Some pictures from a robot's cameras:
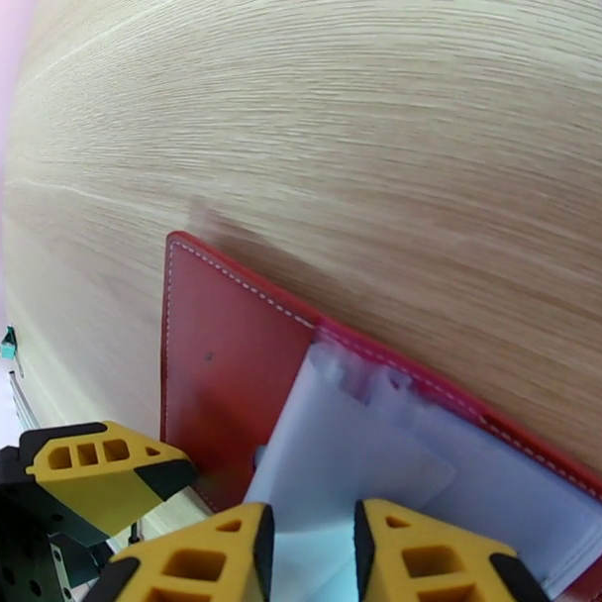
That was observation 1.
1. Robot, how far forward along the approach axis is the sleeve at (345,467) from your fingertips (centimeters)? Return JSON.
{"estimate_cm": 1.1}
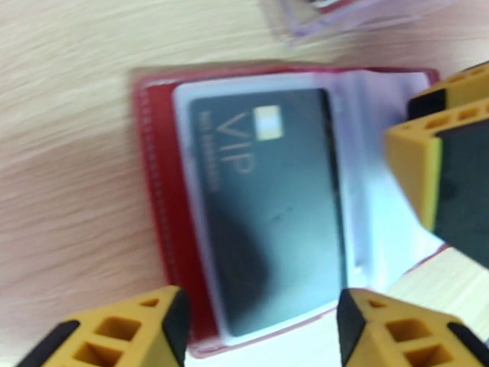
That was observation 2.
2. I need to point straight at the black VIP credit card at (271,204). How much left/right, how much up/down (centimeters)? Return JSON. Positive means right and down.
{"right_cm": 0.2, "down_cm": -1.4}
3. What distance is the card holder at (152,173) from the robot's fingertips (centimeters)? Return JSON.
{"estimate_cm": 5.5}
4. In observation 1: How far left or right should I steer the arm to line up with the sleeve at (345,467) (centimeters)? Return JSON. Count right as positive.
{"right_cm": 0.7}
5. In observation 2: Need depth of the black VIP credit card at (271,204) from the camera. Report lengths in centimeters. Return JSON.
{"estimate_cm": 11.2}
